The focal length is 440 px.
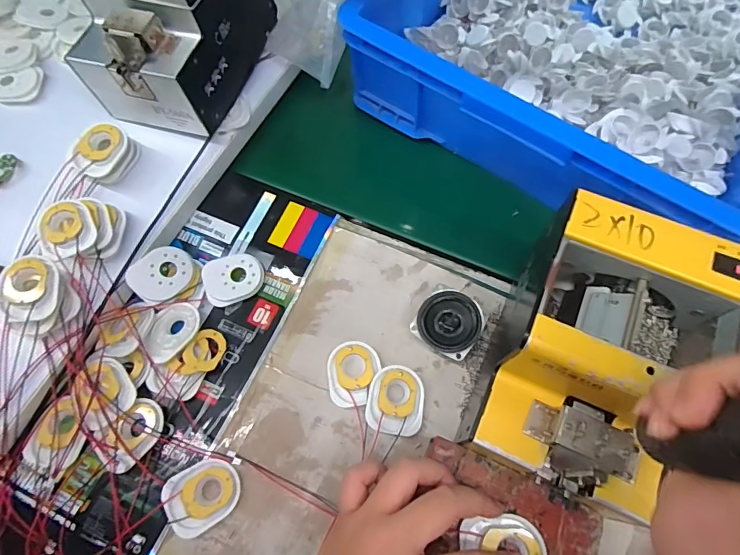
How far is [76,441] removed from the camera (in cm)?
36.9

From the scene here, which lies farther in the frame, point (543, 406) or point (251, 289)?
point (251, 289)

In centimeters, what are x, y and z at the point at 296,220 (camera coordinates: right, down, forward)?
(-7.7, -5.9, 46.2)

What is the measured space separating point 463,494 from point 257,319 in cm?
24.0

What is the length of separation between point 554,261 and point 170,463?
34.4cm

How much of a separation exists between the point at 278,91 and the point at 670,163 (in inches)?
16.05

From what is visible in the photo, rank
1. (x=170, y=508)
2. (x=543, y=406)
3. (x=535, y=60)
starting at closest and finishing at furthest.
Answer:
(x=543, y=406) → (x=170, y=508) → (x=535, y=60)

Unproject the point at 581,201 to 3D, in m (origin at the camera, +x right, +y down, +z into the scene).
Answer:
(0.143, -0.051, 0.299)

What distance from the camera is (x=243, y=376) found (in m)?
0.404

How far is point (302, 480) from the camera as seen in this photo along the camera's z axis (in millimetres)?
370

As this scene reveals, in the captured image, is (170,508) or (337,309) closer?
(170,508)

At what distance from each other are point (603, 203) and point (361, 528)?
26.9 cm

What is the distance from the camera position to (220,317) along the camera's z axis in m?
0.429

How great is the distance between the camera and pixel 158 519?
352mm

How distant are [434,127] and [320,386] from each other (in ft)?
0.997

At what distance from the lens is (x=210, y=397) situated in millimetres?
397

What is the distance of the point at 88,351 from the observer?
398 mm

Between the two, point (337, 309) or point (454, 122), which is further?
point (454, 122)

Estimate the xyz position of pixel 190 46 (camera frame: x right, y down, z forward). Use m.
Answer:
(-0.163, -0.210, 0.400)

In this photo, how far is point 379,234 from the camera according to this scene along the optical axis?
1.519ft

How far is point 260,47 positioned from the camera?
0.497m

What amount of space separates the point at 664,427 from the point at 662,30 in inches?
21.60

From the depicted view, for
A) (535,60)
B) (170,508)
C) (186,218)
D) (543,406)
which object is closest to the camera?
(543,406)
